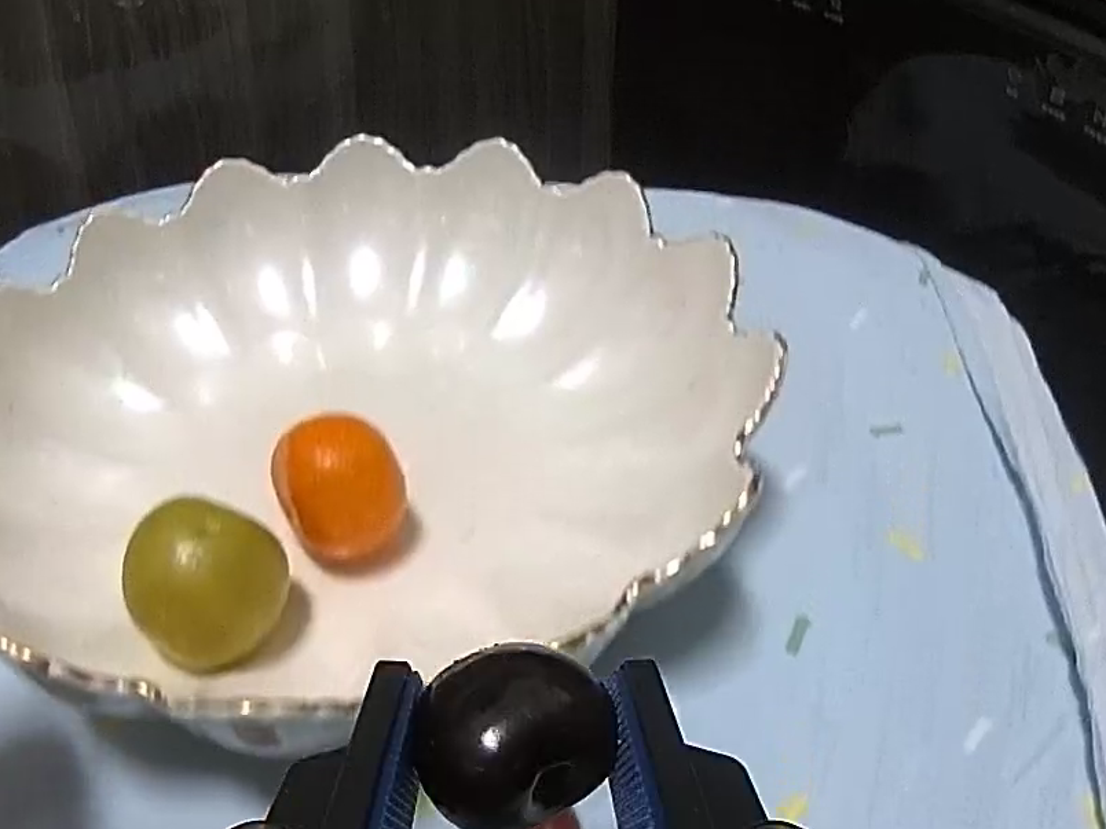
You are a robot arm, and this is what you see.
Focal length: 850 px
Suppose the image is cut in two down the middle and only the left piece is saved. Is the small orange at (336, 473) in the saved piece? Format: JSON
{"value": "yes"}
Suppose a haze effect is added that grows stronger toward the top of the picture; which of the dark fruit at (512, 741) or the small orange at (336, 473) looks hazier? Format: JSON
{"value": "the small orange"}
To push the dark fruit at (512, 741) away from the small orange at (336, 473), which side of the dark fruit at (512, 741) does my hand go on, left or right, from the camera's view? Format: JSON
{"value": "left"}
If the wrist camera were rolled a full turn about its viewing axis before the shot, which side of the green fruit at (207, 573) would the dark fruit at (512, 741) appear on, right or left? Format: JSON
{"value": "right"}
If a function returns true when its first argument is nearer the camera, does `check(the dark fruit at (512, 741), the small orange at (336, 473))` return true? Format: JSON
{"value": "yes"}
